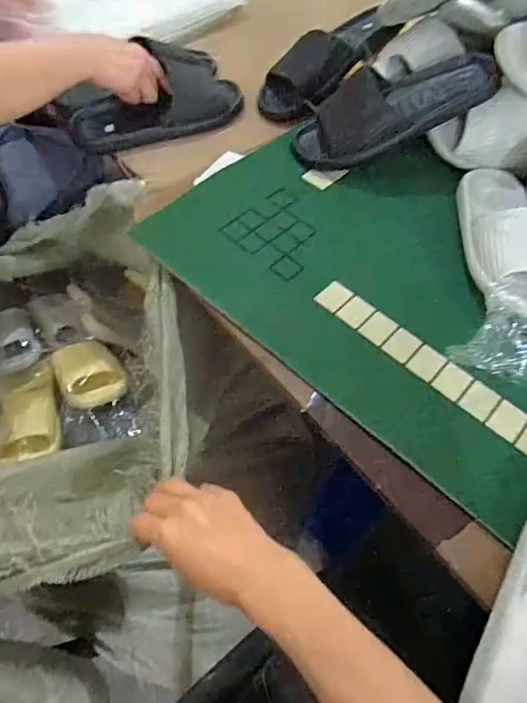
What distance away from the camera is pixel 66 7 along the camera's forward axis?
87.0 centimetres

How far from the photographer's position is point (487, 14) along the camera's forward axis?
1.956ft

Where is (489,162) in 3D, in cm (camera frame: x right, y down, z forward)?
(30.3, -25.2, 62.9)

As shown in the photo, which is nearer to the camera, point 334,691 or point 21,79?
point 334,691

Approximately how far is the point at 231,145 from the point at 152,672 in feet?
2.937

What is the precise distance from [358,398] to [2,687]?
0.531 metres

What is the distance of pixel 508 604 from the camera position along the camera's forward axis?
14.00 inches

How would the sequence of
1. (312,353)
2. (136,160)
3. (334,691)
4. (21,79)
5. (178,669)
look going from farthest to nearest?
(178,669) → (136,160) → (21,79) → (312,353) → (334,691)

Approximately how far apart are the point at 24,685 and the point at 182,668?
312 millimetres

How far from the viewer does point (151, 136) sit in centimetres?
72.3

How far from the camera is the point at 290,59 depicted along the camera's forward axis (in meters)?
0.724

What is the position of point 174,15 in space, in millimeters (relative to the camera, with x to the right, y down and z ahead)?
(-173, -652, 912)

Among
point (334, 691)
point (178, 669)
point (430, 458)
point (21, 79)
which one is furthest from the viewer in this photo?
point (178, 669)

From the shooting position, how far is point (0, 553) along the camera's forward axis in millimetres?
368

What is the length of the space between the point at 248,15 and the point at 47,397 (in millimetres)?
819

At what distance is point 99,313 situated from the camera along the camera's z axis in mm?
862

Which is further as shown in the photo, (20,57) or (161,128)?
(161,128)

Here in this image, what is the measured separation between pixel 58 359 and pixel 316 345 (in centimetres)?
46.2

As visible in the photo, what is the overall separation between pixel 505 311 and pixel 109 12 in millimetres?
910

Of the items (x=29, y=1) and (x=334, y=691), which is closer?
(x=334, y=691)

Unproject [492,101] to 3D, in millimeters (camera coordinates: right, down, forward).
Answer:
(294, -321, 604)

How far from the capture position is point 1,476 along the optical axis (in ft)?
1.383

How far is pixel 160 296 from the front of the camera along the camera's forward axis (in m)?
0.552
